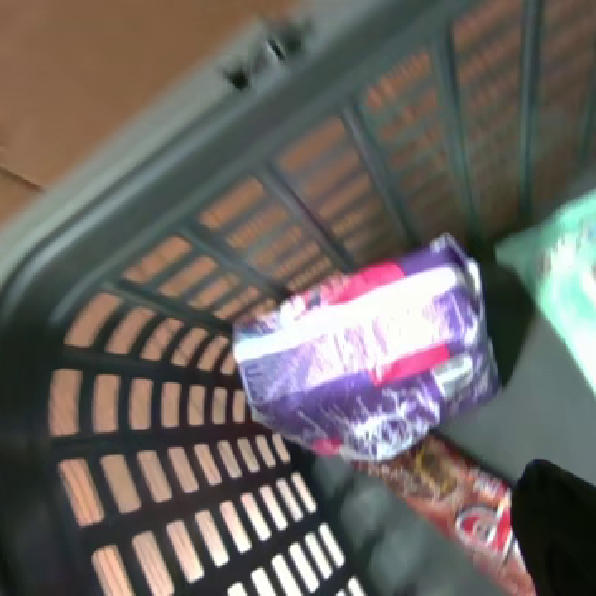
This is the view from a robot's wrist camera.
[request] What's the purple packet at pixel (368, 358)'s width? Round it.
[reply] 12 centimetres
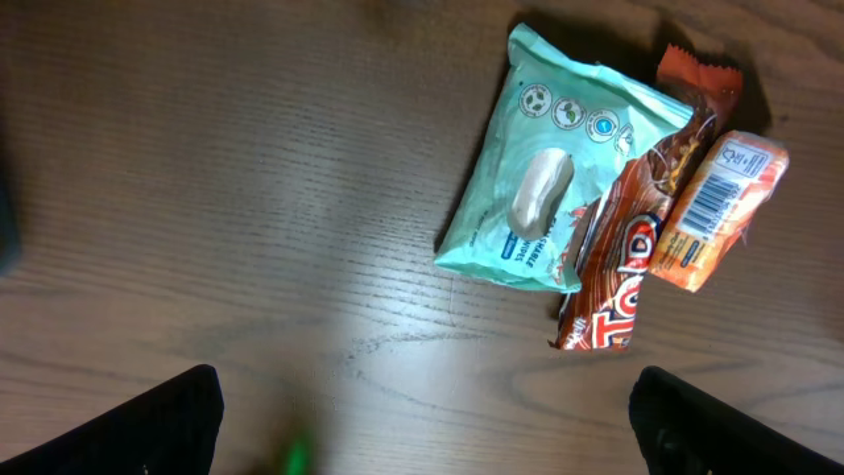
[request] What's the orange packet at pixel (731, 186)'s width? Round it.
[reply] 4 centimetres
